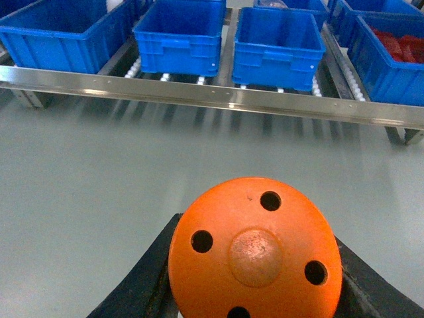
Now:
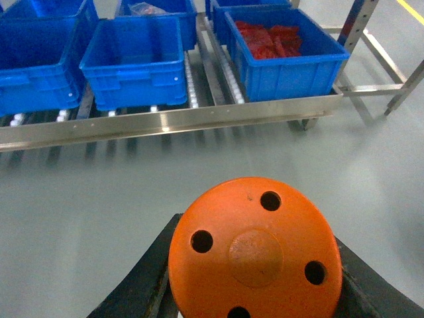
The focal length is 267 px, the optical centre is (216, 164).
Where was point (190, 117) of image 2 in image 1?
[313, 104]
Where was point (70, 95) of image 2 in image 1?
[213, 64]
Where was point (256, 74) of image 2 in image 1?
[390, 75]
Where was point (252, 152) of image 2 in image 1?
[349, 153]
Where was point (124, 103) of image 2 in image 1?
[257, 80]
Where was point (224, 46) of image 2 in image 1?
[345, 49]
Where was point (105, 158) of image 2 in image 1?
[211, 127]
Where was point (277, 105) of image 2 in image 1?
[400, 110]
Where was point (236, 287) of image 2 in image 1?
moved
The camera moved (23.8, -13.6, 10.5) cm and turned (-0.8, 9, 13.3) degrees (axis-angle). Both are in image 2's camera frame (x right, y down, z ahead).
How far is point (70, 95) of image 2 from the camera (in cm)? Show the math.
Match in image 1: (213, 64)
Lens distortion: small
Corrected for the turn = (213, 64) rotated by (0.8, -9, -13.3) degrees = (147, 66)
Disparity in x = 147 - 70 = 77 px
Pixels from centre = 147 - 216 = -69 px
Depth = (focal length · move right - pixels from centre · move ahead) / disparity = (267 · 23.8 - (-69) · 10.5) / 77 = (6354.6 - (-724.5)) / 77 = 7079.1 / 77 = 91.9 cm
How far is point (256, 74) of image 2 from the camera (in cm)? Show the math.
Match in image 1: (390, 75)
Lens distortion: small
Corrected for the turn = (390, 75) rotated by (0.8, -9, -13.3) degrees = (314, 47)
Disparity in x = 314 - 256 = 58 px
Pixels from centre = 314 - 216 = 98 px
Depth = (focal length · move right - pixels from centre · move ahead) / disparity = (267 · 23.8 - 98 · 10.5) / 58 = (6354.6 - 1029) / 58 = 5325.6 / 58 = 91.8 cm
